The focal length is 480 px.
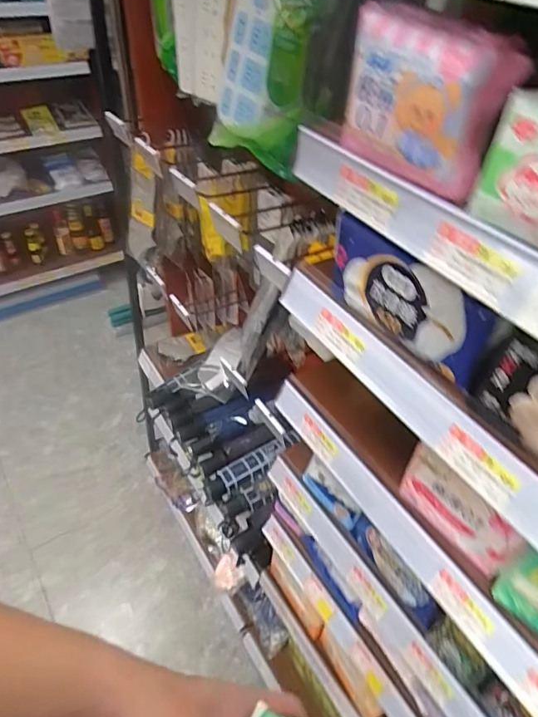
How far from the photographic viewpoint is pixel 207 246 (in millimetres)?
1056

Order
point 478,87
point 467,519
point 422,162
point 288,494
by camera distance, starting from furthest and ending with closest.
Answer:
1. point 288,494
2. point 467,519
3. point 422,162
4. point 478,87

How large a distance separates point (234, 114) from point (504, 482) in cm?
55.1

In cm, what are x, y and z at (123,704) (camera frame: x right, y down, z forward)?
(-9.5, 22.6, 32.8)

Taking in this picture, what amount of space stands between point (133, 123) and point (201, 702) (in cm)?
99.7

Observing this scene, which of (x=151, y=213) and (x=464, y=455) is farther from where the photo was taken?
(x=151, y=213)

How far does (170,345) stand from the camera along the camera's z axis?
1399 millimetres

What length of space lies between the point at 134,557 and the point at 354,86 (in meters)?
1.70

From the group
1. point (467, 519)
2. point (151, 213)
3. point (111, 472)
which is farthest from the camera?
point (111, 472)

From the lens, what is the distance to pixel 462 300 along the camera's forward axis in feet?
1.11

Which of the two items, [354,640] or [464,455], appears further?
[354,640]

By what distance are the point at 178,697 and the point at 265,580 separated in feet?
2.78

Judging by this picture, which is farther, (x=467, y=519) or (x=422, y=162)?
(x=467, y=519)

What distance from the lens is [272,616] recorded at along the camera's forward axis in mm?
1335

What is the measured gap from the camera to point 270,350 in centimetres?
92.5

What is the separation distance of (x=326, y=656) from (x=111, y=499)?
1096mm

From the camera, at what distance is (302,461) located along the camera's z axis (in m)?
0.73

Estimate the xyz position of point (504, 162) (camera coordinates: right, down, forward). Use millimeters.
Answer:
(134, -112, 263)

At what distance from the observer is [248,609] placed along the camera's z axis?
4.475 feet

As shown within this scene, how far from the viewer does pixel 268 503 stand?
1.03 meters

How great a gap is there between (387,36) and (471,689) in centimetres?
64.8

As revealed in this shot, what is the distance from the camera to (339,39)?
1.657 ft

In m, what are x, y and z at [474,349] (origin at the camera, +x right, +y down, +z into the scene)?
(0.158, -0.007, 0.361)
